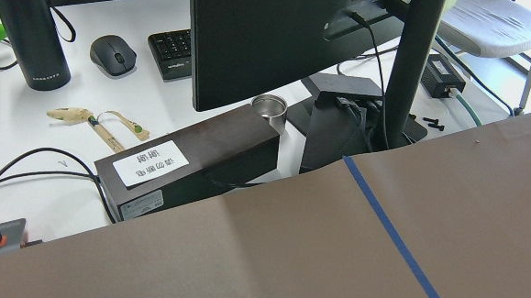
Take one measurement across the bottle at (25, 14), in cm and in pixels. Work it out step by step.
Real size ≈ 7.0 cm
Edges: (3, 23), (48, 5)
Apparent size = √((48 - 3)² + (23 - 5)²) = 48 px
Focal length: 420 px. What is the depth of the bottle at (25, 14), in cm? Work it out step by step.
Depth = focal length · real size / apparent size = 420 · 7.0 / 48 = 61.2 cm
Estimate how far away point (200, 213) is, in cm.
43.6
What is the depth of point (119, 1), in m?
0.958
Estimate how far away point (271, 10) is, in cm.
45.0
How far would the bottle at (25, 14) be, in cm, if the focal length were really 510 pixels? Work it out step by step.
Depth = focal length · real size / apparent size = 510 · 7.0 / 48 = 74.4 cm
